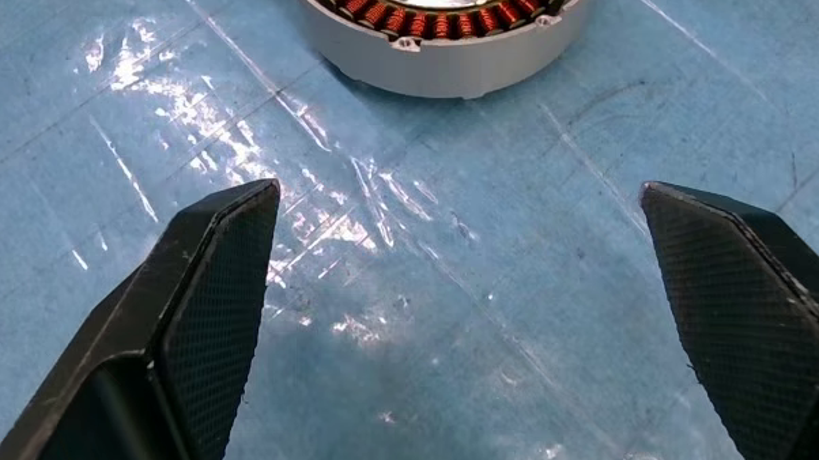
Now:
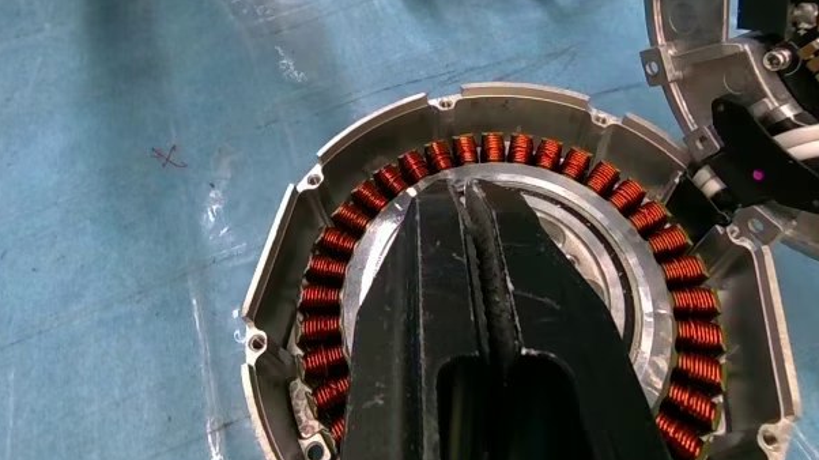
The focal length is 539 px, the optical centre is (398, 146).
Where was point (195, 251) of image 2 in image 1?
[199, 8]
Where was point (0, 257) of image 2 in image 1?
[30, 61]
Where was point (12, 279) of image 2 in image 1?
[52, 70]
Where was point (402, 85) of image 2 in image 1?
out of view
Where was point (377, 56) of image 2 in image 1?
out of view
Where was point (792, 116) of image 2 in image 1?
out of view
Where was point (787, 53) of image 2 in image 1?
out of view
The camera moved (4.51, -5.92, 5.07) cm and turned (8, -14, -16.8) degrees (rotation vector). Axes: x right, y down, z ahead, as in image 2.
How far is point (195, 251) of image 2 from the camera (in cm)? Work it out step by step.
Same point in image 1: (199, 8)
Lens distortion: small
Corrected for the turn = (199, 8) rotated by (-8, 14, 16.8) degrees = (374, 61)
Disparity in y = 61 - 251 = -190 px
Pixels from centre = 61 - 146 = -85 px
Depth = (focal length × move down - pixels from centre × move ahead) / disparity = (539 × (-5.92) - (-85) × 5.07) / (-190) = (-3190.88 - (-430.95)) / (-190) = -2759.93 / (-190) = 14.5 cm
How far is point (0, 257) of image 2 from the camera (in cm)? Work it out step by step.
Same point in image 1: (30, 61)
Lens distortion: small
Corrected for the turn = (30, 61) rotated by (-8, 14, 16.8) degrees = (226, 70)
Disparity in x = 226 - 0 = 226 px
Pixels from centre = 226 - 398 = -172 px
Depth = (focal length × move right - pixels from centre × move ahead) / disparity = (539 × 4.51 - (-172) × 5.07) / 226 = (2430.89 - (-872.04)) / 226 = 3302.93 / 226 = 14.6 cm
